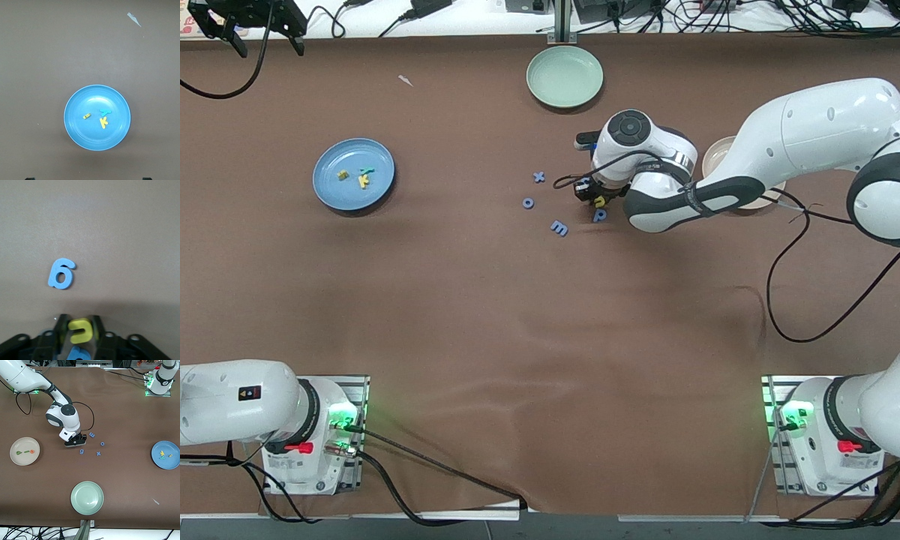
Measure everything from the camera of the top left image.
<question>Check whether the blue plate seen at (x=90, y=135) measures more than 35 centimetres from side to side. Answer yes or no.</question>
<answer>No.</answer>
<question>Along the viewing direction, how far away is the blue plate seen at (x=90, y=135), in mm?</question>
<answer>Depth: 554 millimetres.</answer>
